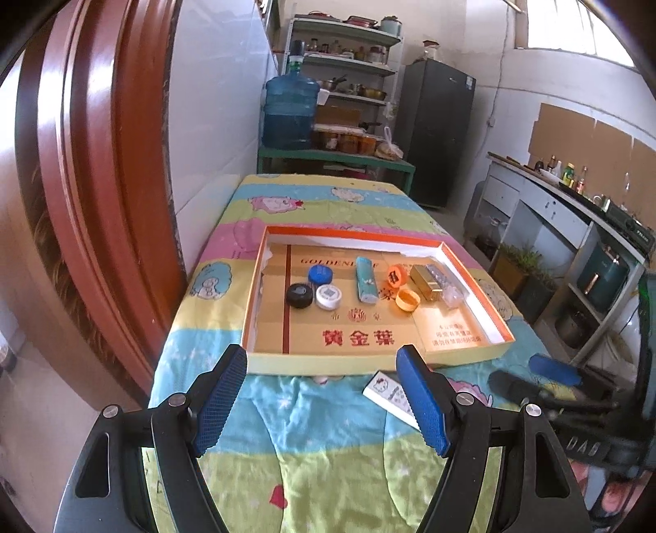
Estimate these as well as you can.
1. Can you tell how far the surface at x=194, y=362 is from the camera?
~8.2 inches
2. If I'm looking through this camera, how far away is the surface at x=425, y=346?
~10.1 inches
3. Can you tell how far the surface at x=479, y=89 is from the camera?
~61.6 inches
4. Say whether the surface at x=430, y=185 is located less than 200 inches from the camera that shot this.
yes
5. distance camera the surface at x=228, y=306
~10.7 inches
